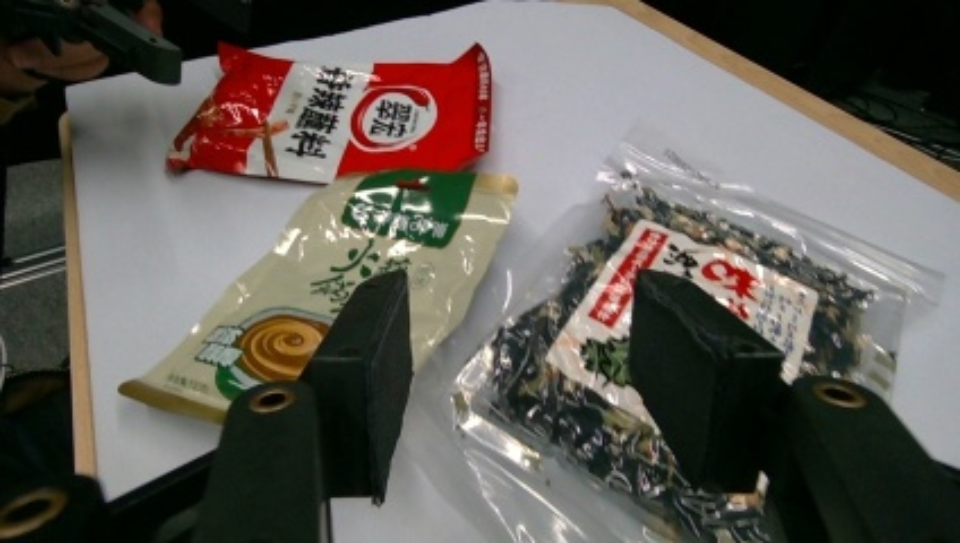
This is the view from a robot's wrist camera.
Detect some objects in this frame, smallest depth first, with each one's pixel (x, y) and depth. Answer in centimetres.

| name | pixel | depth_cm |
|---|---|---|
| clear plastic food bag | [553, 433] | 20.4 |
| beige green food packet | [444, 229] | 26.9 |
| red seasoning packet | [277, 118] | 34.8 |

